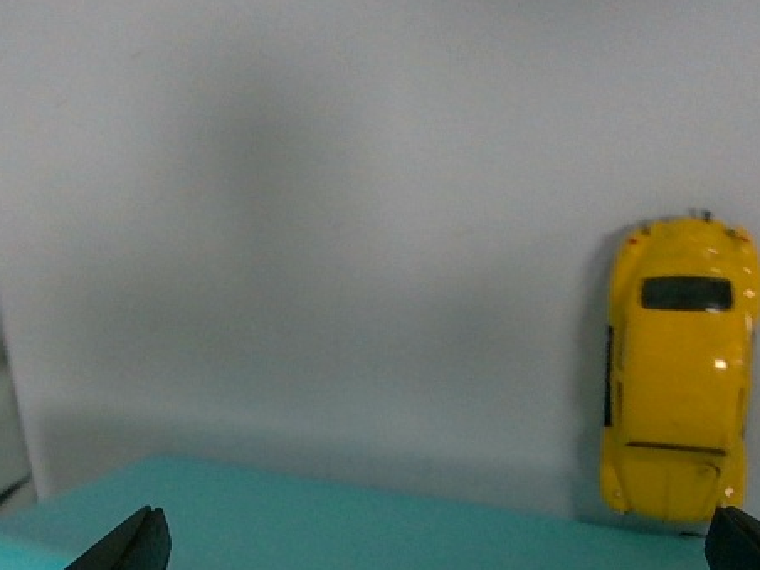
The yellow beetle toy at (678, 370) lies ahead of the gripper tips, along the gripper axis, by 9.4 centimetres.
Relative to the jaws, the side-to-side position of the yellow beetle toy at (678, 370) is 8.4 centimetres to the right.
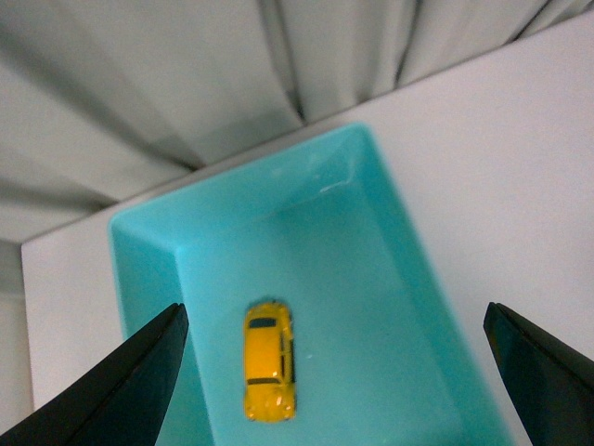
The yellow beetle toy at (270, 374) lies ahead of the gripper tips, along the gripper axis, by 13.3 centimetres.
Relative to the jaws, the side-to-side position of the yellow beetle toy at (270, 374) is 3.1 centimetres to the left.
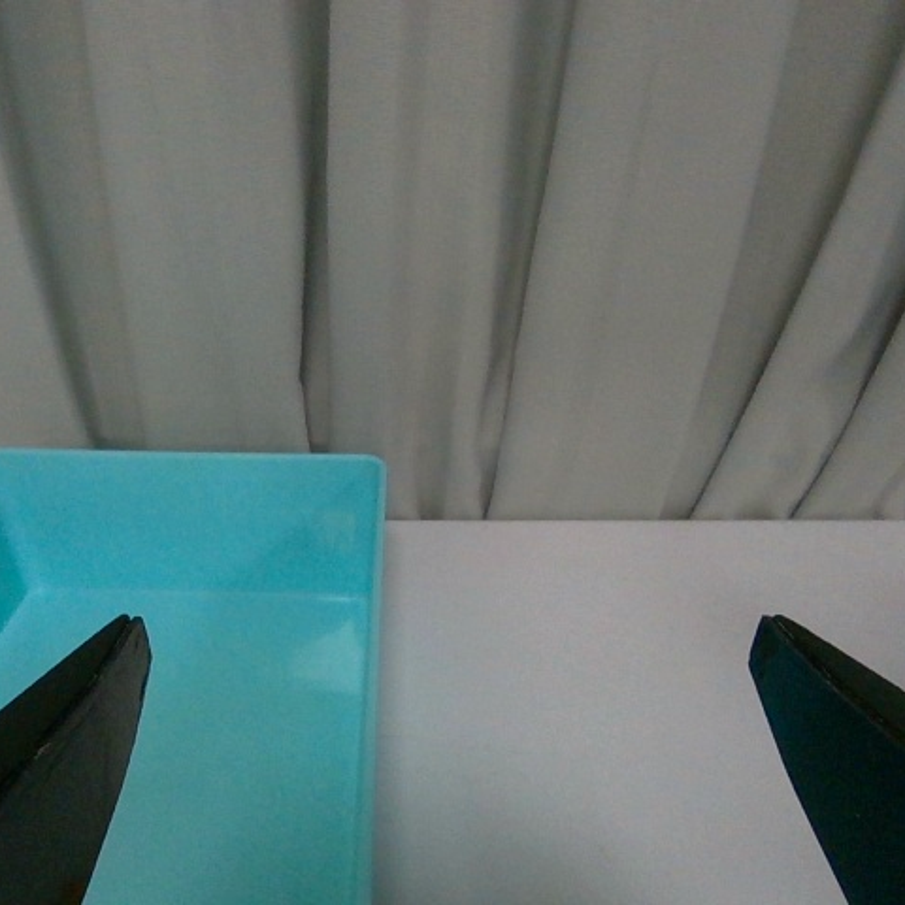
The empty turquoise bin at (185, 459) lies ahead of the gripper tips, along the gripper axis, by 29.8 centimetres.
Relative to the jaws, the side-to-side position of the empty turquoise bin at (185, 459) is 11.4 centimetres to the left.
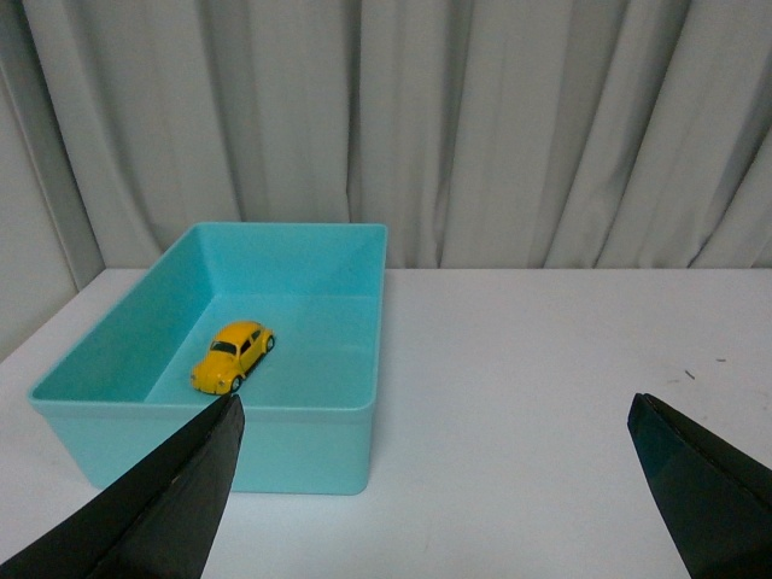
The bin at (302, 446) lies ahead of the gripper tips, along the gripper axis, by 15.9 centimetres.
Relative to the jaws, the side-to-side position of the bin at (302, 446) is 6.6 centimetres to the left.
